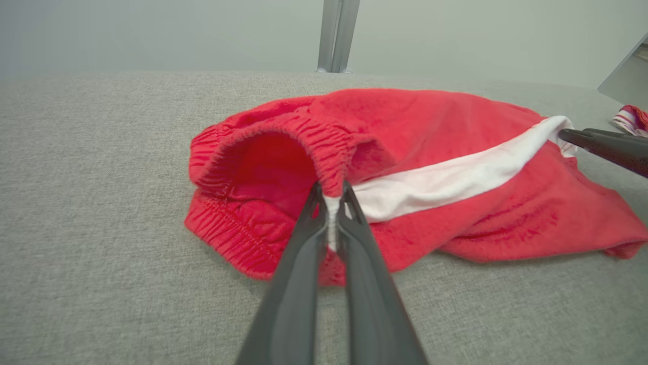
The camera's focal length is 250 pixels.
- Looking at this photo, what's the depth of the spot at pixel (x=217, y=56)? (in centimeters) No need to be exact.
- 54 centimeters
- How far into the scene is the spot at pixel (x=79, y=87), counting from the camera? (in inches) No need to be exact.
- 9 inches
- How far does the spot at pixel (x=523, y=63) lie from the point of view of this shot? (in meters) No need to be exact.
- 0.69 meters
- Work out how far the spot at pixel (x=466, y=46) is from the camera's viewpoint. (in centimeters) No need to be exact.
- 63 centimeters
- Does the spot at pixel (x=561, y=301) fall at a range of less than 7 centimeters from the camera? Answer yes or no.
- no
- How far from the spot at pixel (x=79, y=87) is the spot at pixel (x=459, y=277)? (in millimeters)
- 356 millimeters
